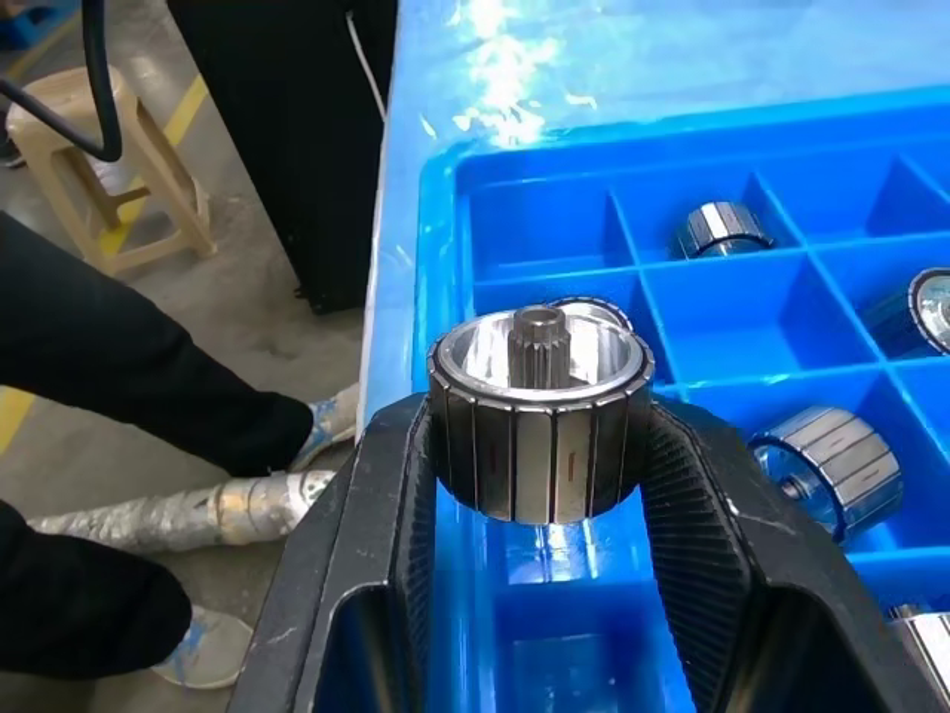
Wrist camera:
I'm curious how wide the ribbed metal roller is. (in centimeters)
3.2 centimetres

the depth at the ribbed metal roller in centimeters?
8.1 centimetres

